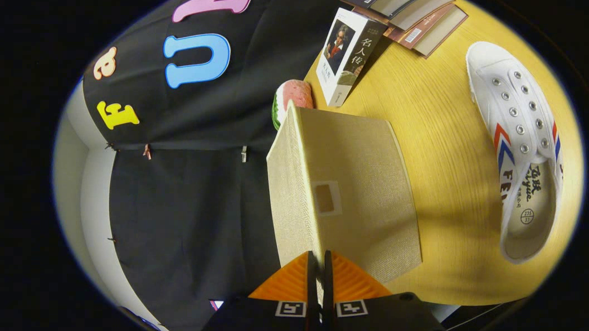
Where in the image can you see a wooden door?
not found
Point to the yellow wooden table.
<444, 154>
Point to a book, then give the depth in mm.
<347, 54>, 283 mm
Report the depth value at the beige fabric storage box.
198 mm
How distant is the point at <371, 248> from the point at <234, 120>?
1028 mm
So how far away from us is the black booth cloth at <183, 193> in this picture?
996 mm
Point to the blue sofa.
no blue sofa in this image
